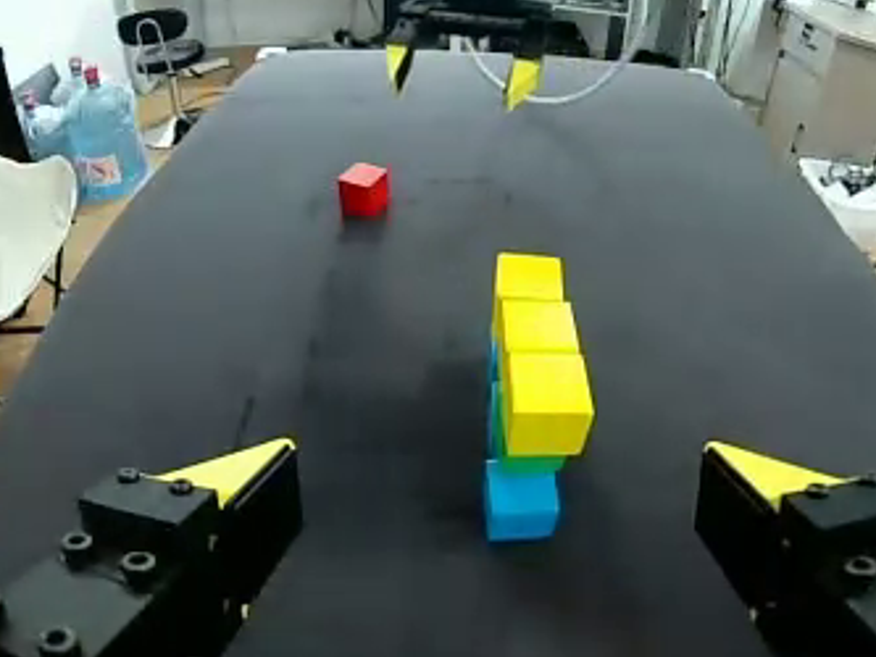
closer to camera (the red cube at x=361, y=185 vs the yellow cube at x=543, y=387): The yellow cube
the blue cube at x=519, y=500 observed depth: 8.9 inches
width of the yellow cube at x=543, y=387: 1.3 inches
